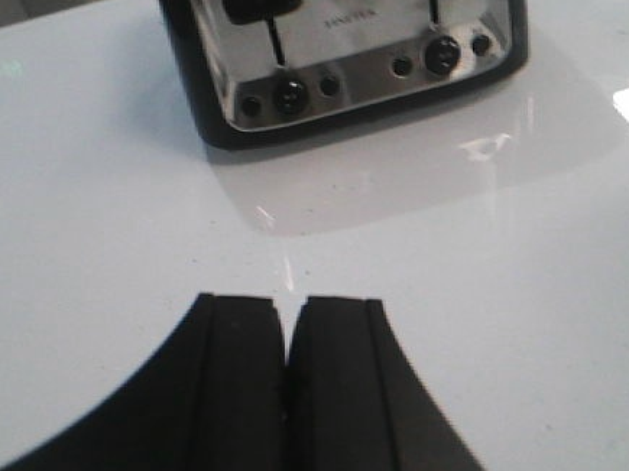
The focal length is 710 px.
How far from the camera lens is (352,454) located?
0.08m

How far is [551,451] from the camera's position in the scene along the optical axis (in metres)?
0.33

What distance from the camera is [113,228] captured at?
51.4 cm

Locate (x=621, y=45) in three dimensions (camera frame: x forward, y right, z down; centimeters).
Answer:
(56.4, 24.2, -15.1)

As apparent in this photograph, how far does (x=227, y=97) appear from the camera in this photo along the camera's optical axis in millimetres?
509

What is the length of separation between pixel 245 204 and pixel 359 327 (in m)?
0.40

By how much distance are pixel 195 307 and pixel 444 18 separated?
434mm

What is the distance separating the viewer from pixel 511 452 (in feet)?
1.09

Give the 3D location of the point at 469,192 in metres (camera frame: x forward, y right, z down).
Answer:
(0.469, 0.101, -0.028)

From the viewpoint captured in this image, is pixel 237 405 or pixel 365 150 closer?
pixel 237 405

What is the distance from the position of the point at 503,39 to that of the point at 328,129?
142mm

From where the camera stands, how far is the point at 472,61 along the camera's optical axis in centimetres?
51.7

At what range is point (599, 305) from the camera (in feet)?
1.26

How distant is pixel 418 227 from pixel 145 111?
306 mm

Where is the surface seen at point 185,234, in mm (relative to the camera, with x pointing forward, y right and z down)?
(494, -90, -1)

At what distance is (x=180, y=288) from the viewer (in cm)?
45.4

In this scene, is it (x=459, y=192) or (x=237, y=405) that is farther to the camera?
(x=459, y=192)

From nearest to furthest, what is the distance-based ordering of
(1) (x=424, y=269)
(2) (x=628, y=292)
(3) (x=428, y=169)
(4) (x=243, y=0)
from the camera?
(2) (x=628, y=292)
(1) (x=424, y=269)
(4) (x=243, y=0)
(3) (x=428, y=169)

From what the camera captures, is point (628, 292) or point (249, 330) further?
point (628, 292)

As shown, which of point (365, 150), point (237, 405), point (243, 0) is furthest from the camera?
point (365, 150)

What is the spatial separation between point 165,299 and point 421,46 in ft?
0.83

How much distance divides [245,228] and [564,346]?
0.714 ft

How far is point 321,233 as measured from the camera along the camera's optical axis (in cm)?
46.6
